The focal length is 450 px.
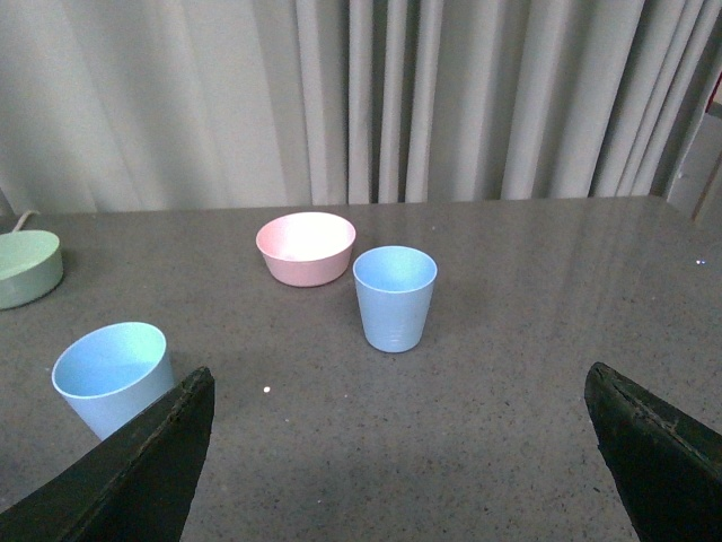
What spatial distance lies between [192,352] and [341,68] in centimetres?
42.5

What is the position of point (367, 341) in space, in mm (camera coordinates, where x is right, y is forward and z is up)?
(6, 452, -65)

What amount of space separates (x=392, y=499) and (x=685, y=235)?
1.891ft

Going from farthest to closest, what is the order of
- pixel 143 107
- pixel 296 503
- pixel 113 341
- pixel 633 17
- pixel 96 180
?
pixel 96 180
pixel 143 107
pixel 633 17
pixel 113 341
pixel 296 503

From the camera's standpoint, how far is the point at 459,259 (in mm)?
582

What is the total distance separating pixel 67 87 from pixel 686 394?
81.3 cm

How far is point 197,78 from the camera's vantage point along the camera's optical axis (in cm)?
61.8

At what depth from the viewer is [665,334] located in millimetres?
453

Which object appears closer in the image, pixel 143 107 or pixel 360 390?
pixel 360 390

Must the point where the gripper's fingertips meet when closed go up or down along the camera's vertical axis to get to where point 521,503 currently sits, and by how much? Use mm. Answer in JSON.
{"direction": "down", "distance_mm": 135}

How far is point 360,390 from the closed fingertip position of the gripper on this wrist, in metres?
0.307

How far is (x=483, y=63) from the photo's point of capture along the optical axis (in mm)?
618

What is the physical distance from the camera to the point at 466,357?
430 mm

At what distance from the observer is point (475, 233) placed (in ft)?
2.105

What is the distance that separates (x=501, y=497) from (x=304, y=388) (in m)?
0.181

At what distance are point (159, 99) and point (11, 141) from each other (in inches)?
9.61

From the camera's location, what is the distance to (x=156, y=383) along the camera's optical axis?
1.071ft

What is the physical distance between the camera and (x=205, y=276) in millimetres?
557

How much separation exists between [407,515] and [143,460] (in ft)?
0.905

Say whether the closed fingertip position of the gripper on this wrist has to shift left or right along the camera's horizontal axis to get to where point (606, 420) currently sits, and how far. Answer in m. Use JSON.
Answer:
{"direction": "right", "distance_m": 0.043}

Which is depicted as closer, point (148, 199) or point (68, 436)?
point (68, 436)

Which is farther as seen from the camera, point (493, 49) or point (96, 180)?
point (96, 180)

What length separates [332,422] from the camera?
0.368 m

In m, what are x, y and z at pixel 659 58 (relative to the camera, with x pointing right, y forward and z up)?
(0.395, 0.590, 0.289)

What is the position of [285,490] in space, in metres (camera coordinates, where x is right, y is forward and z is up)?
(-0.054, 0.320, -0.153)

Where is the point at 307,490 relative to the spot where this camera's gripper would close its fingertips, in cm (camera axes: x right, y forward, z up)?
(-4.6, 21.9, -13.0)

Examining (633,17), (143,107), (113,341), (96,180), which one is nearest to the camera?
(113,341)
